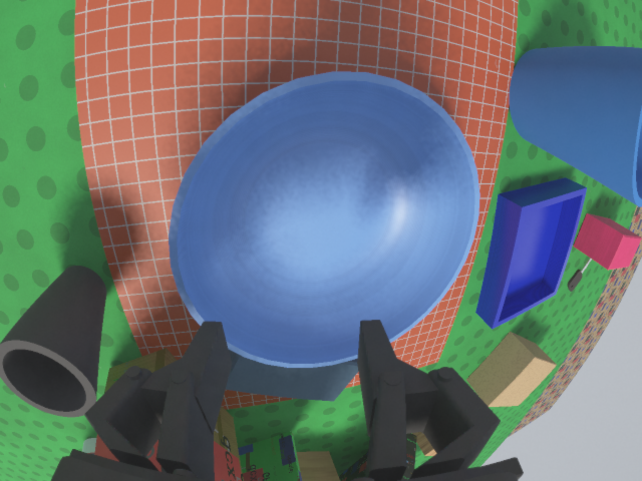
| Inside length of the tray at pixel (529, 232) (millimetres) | 94 |
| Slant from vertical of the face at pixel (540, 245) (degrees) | 90 |
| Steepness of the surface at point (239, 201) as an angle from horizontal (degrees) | 31 |
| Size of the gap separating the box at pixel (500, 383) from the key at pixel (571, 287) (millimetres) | 75 |
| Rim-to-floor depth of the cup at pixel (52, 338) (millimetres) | 61 |
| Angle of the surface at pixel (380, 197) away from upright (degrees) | 90 |
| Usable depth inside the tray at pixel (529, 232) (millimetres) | 17 |
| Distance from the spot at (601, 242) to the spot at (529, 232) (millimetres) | 102 |
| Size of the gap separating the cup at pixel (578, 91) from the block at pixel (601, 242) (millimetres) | 114 |
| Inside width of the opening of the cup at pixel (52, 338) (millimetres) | 37 |
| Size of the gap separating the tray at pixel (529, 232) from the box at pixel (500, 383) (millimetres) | 54 |
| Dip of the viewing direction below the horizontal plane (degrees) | 57 |
